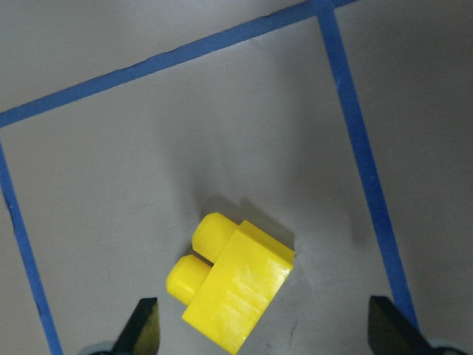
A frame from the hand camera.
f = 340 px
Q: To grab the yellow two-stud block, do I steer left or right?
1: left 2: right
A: 1
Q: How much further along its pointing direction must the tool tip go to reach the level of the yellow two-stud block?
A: 22 mm.
